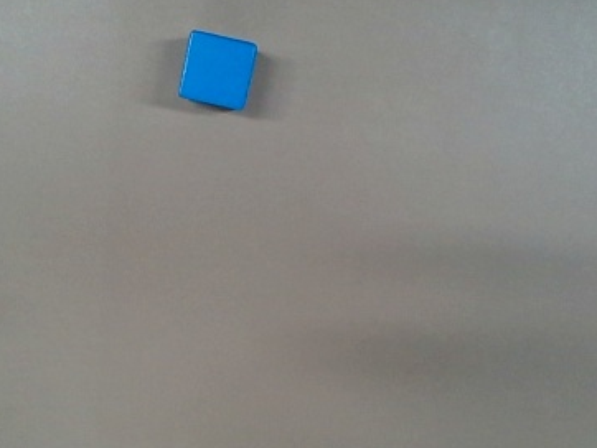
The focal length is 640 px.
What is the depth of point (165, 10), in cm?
50.1
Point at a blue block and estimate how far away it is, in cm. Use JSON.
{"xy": [220, 71], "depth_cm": 46.4}
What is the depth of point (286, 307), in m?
0.559
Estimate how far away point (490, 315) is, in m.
0.562
